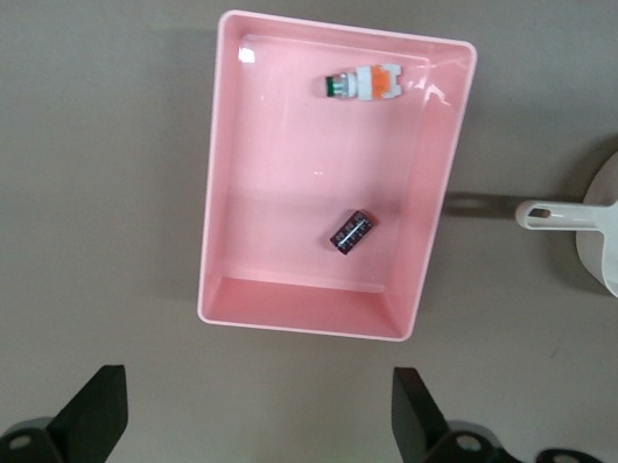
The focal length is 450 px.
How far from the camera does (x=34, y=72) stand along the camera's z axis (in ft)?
1.609

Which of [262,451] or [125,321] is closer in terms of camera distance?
[125,321]

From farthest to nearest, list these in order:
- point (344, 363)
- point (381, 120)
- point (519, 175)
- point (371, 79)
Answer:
point (344, 363), point (519, 175), point (381, 120), point (371, 79)

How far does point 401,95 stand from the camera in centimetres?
52.9

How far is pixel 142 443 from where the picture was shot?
667 mm

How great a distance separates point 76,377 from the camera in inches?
24.49

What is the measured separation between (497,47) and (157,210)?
1.463 ft

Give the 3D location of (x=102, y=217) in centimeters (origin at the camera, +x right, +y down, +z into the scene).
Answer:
(-25.8, -1.7, 55.0)

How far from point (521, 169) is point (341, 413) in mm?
422

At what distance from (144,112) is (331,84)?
0.219 meters

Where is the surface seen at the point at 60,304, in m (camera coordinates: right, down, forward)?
(-0.331, 0.098, 0.584)

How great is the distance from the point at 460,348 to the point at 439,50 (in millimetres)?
407

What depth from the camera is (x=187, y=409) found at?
65.3 centimetres

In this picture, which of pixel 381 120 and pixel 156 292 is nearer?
pixel 381 120

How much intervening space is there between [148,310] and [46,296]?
135 mm

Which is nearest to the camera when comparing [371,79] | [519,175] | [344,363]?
[371,79]

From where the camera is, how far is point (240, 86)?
511 mm

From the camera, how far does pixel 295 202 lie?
1.844 feet

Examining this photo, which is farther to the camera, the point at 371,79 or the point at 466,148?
the point at 466,148

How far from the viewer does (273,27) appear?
0.442 meters

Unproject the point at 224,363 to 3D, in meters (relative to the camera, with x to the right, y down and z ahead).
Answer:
(-0.119, 0.185, 0.632)

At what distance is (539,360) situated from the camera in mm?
670

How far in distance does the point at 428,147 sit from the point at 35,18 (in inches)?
17.99
